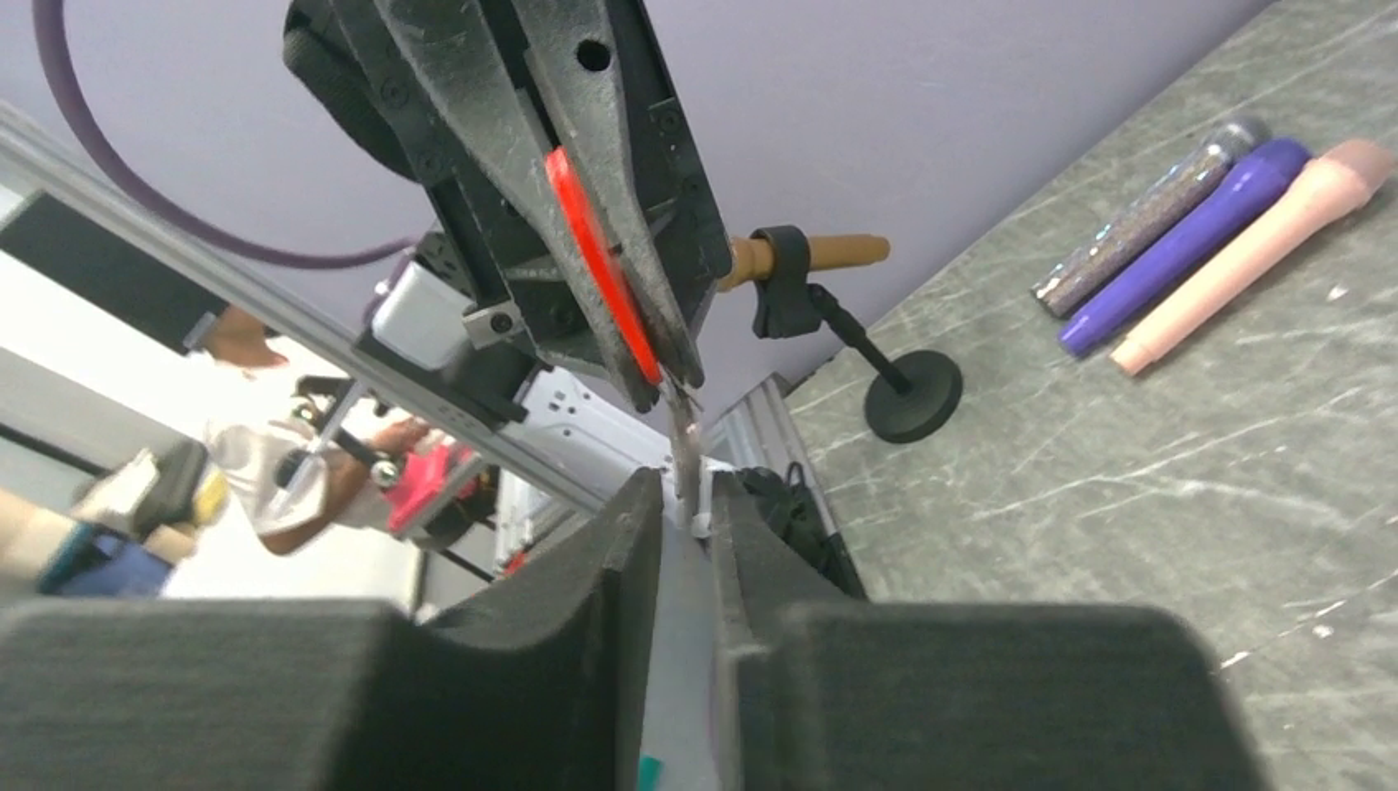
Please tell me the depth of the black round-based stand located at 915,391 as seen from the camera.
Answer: That's 74.0 cm.
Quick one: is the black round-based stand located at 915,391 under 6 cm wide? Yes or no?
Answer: No
